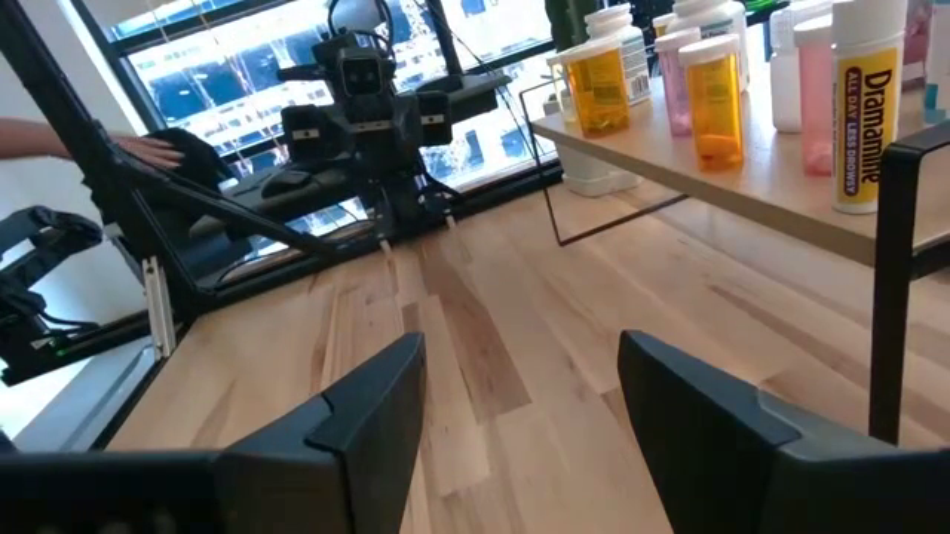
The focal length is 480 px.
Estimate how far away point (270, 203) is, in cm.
103.4
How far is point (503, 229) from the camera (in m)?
0.663
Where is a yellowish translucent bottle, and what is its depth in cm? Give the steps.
Location: (591, 60)
Edges: (574, 94), (624, 81)
Apparent size = √((624 − 574)² + (94 − 81)²) = 52 px
True size ≈ 3.7 cm
Depth = focal length × true size / apparent size = 480 × 3.7 / 52 = 34.2 cm
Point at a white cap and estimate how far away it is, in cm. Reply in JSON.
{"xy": [707, 51], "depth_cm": 22.5}
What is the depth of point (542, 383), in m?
0.364
